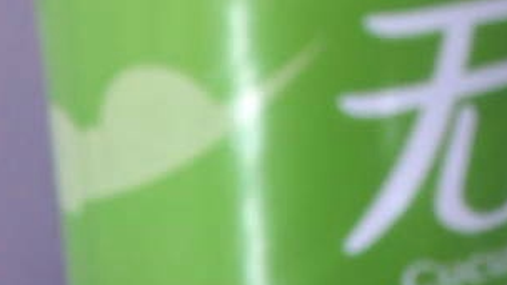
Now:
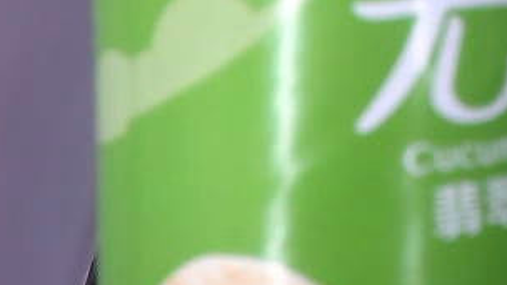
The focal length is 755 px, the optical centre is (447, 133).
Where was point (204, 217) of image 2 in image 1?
moved
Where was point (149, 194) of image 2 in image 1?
moved
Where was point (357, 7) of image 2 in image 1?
moved
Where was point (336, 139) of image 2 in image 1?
moved
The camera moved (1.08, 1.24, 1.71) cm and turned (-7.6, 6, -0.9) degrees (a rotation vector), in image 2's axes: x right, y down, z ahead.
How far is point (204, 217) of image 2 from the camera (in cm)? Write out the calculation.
Match in image 1: it moved, so can't triangulate
Estimated depth ≈ 7.3 cm
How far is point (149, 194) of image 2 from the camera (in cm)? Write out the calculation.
Match in image 1: it moved, so can't triangulate
Estimated depth ≈ 7.6 cm
